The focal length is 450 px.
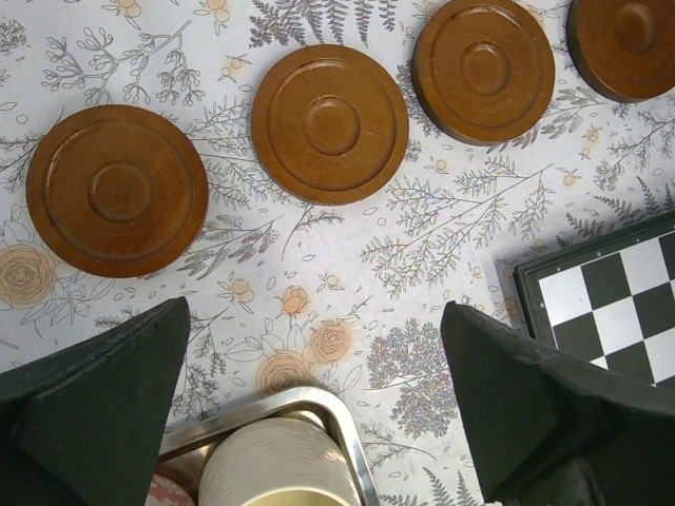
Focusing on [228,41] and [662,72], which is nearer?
[228,41]

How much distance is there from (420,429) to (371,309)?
97mm

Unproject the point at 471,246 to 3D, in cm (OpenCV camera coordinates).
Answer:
(10.0, -0.5, 34.3)

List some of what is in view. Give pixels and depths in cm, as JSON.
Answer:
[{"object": "metal tray", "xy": [342, 416], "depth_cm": 31.0}]

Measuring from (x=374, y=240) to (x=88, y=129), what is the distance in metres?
0.20

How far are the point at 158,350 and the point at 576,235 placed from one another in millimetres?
340

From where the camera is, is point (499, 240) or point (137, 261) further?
point (499, 240)

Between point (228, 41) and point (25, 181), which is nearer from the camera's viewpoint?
point (25, 181)

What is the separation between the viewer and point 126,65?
0.29 m

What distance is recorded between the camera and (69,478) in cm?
7.7

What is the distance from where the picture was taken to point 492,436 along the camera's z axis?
109 millimetres

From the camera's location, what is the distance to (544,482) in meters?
0.09

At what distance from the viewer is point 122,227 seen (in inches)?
11.17

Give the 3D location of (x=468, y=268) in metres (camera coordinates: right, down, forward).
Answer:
(0.098, 0.011, 0.343)

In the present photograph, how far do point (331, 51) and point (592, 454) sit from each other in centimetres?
29.5

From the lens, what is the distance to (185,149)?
28.9cm

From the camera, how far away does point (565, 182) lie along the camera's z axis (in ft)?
1.18

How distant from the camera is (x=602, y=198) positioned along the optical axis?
0.37 m
